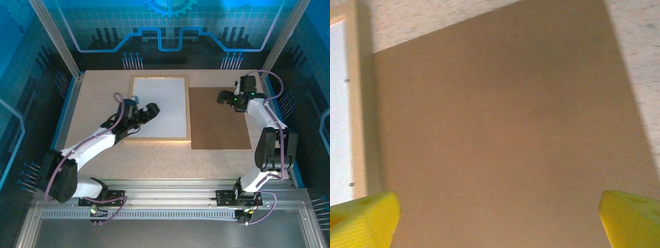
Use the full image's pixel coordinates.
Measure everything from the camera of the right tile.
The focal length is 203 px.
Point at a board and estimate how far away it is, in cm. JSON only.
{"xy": [500, 129], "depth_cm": 22.6}
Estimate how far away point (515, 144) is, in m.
0.219
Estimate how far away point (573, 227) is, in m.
0.194
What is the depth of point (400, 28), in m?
0.284
